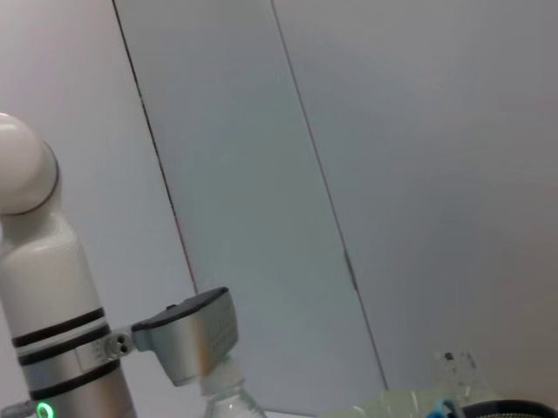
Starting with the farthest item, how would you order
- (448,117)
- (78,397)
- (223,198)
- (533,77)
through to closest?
(223,198) → (448,117) → (533,77) → (78,397)

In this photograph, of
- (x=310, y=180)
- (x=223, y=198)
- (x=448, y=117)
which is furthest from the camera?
(x=223, y=198)

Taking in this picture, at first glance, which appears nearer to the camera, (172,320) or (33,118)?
(172,320)

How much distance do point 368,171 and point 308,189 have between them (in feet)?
0.338

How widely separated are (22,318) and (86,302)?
0.136 feet

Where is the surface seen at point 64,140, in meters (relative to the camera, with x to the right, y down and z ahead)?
(-0.354, -0.112, 0.856)

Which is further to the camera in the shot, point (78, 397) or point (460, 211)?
point (460, 211)

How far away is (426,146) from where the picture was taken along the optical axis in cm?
52.5

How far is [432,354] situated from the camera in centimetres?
57.5

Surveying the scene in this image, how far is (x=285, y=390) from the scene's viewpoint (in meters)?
0.789

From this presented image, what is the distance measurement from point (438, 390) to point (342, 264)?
6.96 inches

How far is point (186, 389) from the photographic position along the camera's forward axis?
901mm

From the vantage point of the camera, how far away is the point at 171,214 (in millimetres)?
943

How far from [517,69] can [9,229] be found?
41.7 centimetres

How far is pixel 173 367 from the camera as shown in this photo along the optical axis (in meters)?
0.358

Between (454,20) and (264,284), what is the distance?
17.69 inches

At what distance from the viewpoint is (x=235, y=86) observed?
2.418ft

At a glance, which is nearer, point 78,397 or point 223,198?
point 78,397

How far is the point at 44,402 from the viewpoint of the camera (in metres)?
0.351

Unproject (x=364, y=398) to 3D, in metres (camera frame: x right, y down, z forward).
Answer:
(0.101, 0.236, 0.665)

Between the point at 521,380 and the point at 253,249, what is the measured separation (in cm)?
40.3

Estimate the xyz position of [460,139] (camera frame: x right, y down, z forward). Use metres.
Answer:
(0.165, -0.066, 0.496)

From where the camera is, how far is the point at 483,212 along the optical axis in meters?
0.494
